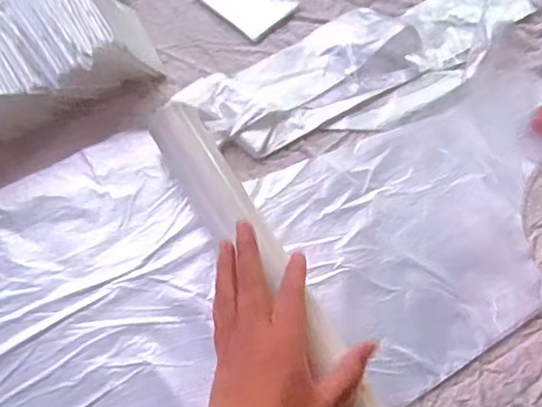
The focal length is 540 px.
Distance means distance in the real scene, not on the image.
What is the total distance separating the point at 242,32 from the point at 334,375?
13.32 inches

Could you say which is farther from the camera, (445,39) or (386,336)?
(445,39)

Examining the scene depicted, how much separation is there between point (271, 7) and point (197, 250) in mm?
258

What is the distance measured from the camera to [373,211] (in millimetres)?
429

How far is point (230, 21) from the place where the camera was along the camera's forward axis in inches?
20.77

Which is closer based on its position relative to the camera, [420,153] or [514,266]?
[514,266]

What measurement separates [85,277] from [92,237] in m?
0.032

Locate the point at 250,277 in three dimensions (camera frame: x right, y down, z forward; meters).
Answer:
(-0.012, 0.047, 0.338)

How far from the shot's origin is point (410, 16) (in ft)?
1.670

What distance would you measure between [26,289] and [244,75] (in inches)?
9.82

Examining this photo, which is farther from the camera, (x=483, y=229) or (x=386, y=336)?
(x=483, y=229)

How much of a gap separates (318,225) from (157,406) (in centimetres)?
17.7

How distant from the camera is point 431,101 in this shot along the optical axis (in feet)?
1.557

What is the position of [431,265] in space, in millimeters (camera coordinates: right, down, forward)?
(125, 48, 407)

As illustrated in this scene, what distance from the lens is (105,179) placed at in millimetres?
447

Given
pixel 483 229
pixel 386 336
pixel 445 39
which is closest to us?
pixel 386 336

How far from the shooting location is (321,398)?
0.998ft

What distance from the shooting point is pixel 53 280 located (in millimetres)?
408

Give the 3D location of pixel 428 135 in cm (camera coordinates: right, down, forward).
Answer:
(13.5, -5.7, 45.9)

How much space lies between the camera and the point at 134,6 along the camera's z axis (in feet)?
1.736

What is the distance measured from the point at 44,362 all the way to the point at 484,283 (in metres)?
0.323

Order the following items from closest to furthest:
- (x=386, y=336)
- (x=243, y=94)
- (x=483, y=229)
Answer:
(x=386, y=336) < (x=483, y=229) < (x=243, y=94)

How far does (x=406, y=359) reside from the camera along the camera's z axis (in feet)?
1.208
